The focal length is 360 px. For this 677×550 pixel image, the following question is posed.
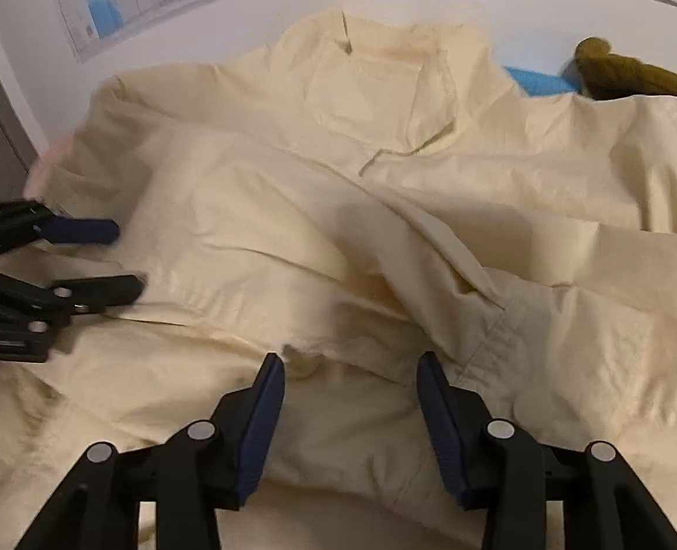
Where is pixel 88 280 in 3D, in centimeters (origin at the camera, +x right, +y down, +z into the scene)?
(-11.5, 0.3, 13.8)

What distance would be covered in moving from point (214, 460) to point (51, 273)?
0.612 ft

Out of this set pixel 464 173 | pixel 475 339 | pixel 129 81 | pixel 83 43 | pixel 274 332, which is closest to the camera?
pixel 475 339

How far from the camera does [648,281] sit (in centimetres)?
9.8

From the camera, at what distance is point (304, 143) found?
0.25 meters

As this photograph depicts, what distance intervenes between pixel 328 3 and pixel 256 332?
31.4cm

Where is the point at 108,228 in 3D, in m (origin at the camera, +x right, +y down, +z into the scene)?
(-0.142, -0.029, 0.190)

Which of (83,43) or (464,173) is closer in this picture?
(464,173)

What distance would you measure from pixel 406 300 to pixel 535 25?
0.26 meters

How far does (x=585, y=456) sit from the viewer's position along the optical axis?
2.49 inches

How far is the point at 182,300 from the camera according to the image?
0.482 ft

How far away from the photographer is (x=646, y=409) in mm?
80

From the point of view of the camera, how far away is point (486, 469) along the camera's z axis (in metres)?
0.07

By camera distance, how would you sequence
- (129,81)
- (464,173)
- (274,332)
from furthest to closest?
(129,81) → (464,173) → (274,332)

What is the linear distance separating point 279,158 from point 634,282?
170mm

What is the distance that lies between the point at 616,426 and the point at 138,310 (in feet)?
0.64

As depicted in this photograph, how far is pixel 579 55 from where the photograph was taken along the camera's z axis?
0.19 metres

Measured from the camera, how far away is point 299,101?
278 mm

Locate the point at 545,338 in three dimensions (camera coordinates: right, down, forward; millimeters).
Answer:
(70, 22, 107)

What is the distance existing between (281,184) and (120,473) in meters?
0.13

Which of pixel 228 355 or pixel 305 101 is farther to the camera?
pixel 305 101

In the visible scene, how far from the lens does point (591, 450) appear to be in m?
0.06
